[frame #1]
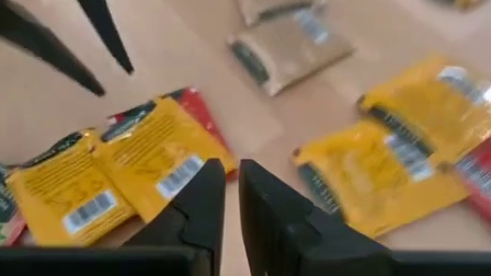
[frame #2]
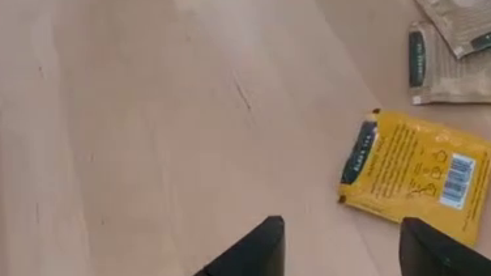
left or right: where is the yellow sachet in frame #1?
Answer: Left.
